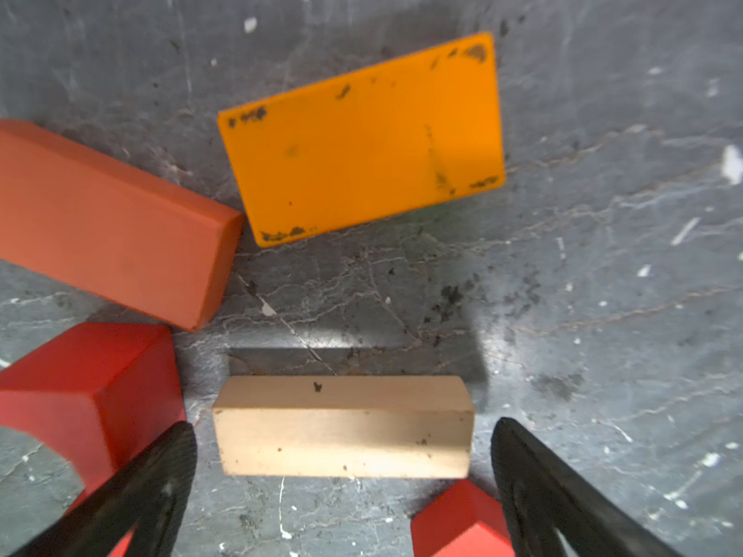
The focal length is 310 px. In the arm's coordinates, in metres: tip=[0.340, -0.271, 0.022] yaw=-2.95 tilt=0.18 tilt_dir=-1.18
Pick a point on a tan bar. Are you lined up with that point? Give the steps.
Tan bar: pixel (343, 434)
Spot straight below the gripper: (341, 443)
Error right in the picture ≈ 0.001 m
Error up in the picture ≈ 0.005 m
Picture right, in the arm's axes = (cos(yaw), sin(yaw)) = (cos(-2.95), sin(-2.95)) = (-0.982, -0.190)
Picture up, in the arm's axes = (-sin(yaw), cos(yaw)) = (0.190, -0.982)
Move = error right * picture right + error up * picture up = 0.001 * (-0.982, -0.190) + 0.005 * (0.190, -0.982) = (0.000, -0.005) m
Target = tip + move = (0.340, -0.271) + (0.000, -0.005) = (0.340, -0.276) m
Distance to move = sqrt(0.000^2 + (-0.005)^2) = 0.005 m
Lined up (within 0.02 m)? 0.005 < 0.02, so yes
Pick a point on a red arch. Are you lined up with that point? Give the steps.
Red arch: pixel (87, 385)
Spot straight below the gripper: (341, 443)
Error right in the picture ≈ -0.059 m
Error up in the picture ≈ 0.029 m
Picture right, in the arm's axes = (cos(yaw), sin(yaw)) = (cos(-2.95), sin(-2.95)) = (-0.982, -0.190)
Picture up, in the arm's axes = (-sin(yaw), cos(yaw)) = (0.190, -0.982)
Move = error right * picture right + error up * picture up = -0.059 * (-0.982, -0.190) + 0.029 * (0.190, -0.982) = (0.063, -0.017) m
Target = tip + move = (0.340, -0.271) + (0.063, -0.017) = (0.403, -0.288) m
Distance to move = sqrt(0.063^2 + (-0.017)^2) = 0.065 m
Lined up (within 0.02 m)? 0.065 >= 0.02, so no
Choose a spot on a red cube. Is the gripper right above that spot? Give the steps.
Red cube: pixel (459, 523)
Spot straight below the gripper: (341, 443)
Error right in the picture ≈ 0.040 m
Error up in the picture ≈ -0.032 m
Picture right, in the arm's axes = (cos(yaw), sin(yaw)) = (cos(-2.95), sin(-2.95)) = (-0.982, -0.190)
Picture up, in the arm's axes = (-sin(yaw), cos(yaw)) = (0.190, -0.982)
Move = error right * picture right + error up * picture up = 0.040 * (-0.982, -0.190) + (-0.032) * (0.190, -0.982) = (-0.045, 0.024) m
Target = tip + move = (0.340, -0.271) + (-0.045, 0.024) = (0.295, -0.247) m
Distance to move = sqrt((-0.045)^2 + 0.024^2) = 0.051 m
Lined up (within 0.02 m)? 0.051 >= 0.02, so no
